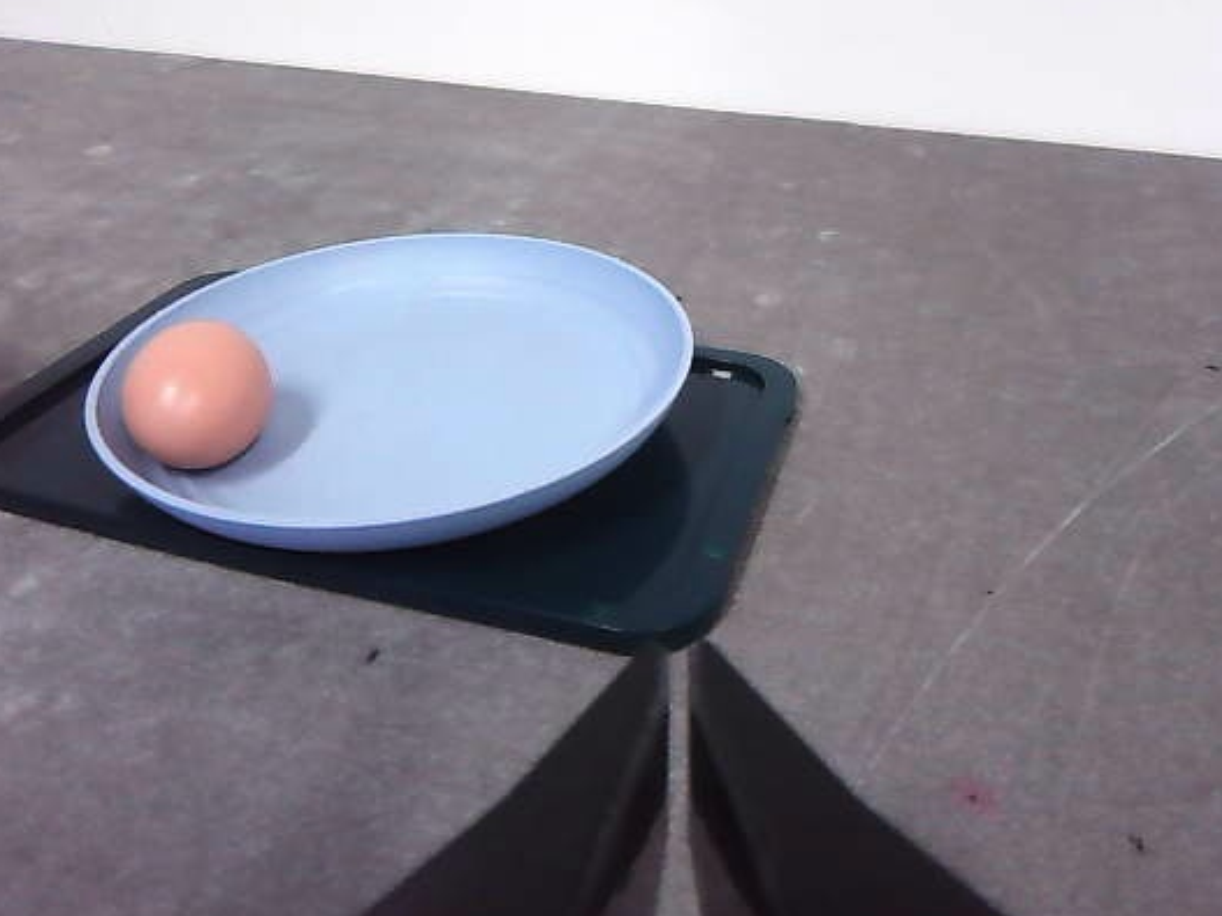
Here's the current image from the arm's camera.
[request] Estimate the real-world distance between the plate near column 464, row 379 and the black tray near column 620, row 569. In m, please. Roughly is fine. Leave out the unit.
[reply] 0.12
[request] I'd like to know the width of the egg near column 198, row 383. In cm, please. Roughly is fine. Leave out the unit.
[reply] 5
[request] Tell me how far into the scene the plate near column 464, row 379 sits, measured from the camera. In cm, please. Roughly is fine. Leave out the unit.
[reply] 39
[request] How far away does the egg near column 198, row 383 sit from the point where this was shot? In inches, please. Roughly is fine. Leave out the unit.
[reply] 13
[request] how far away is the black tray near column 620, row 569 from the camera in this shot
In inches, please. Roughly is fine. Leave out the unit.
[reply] 12
